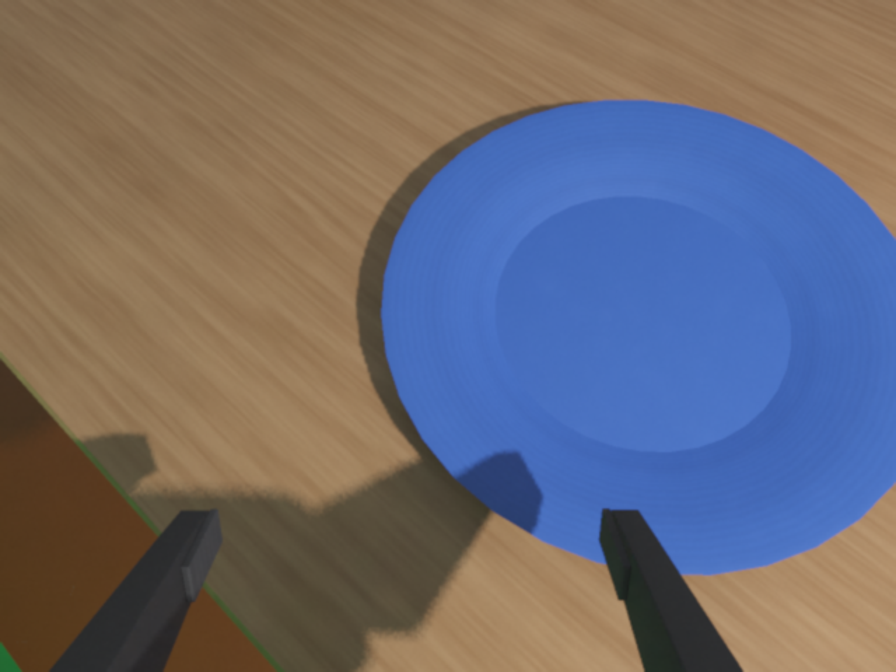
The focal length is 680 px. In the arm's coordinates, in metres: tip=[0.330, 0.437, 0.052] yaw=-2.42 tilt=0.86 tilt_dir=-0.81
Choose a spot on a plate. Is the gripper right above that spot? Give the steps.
Plate: pixel (650, 332)
Spot straight below the gripper: (424, 555)
Error right in the image ≈ 0.082 m
Error up in the image ≈ 0.076 m
Image right, in the arm's axes = (cos(yaw), sin(yaw)) = (cos(-2.42), sin(-2.42)) = (-0.751, -0.661)
Image up, in the arm's axes = (-sin(yaw), cos(yaw)) = (0.661, -0.751)
Move = error right × image right + error up × image up = 0.082 × (-0.751, -0.661) + 0.076 × (0.661, -0.751) = (-0.011, -0.111) m
Goal = tip + move = (0.330, 0.437) + (-0.011, -0.111) = (0.319, 0.326) m
Length of the move = √((-0.011)² + (-0.111)²) = 0.112 m
Lined up (within 0.02 m)? 0.112 ≥ 0.02, so no
